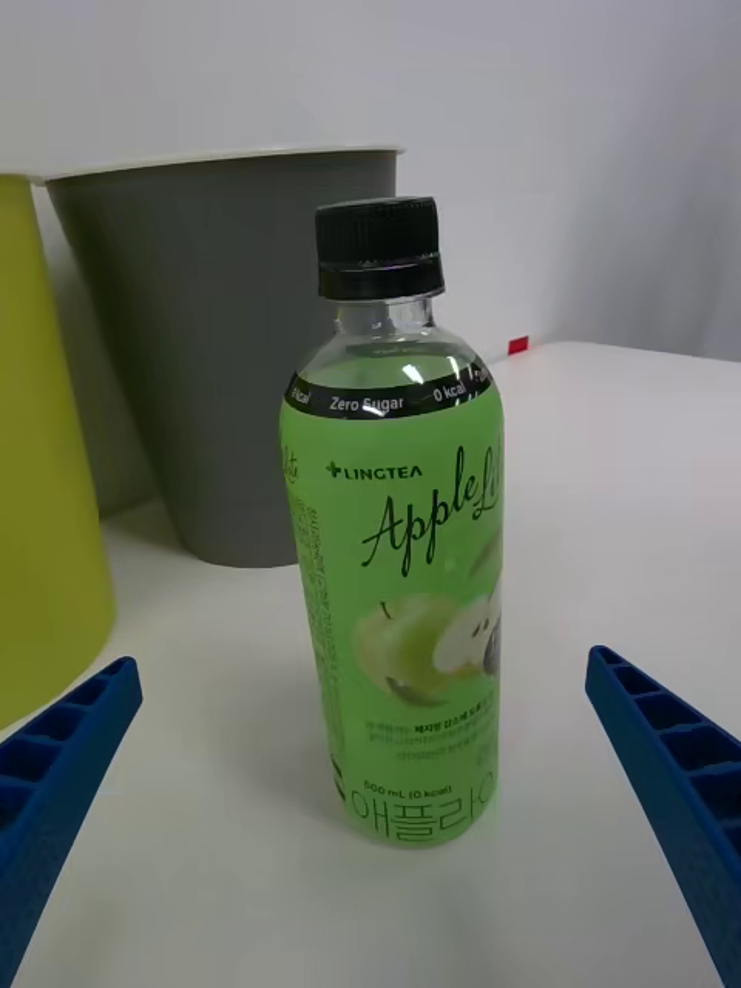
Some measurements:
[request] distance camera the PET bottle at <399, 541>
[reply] ~16 centimetres.
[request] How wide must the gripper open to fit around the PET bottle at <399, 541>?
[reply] ~6 centimetres.
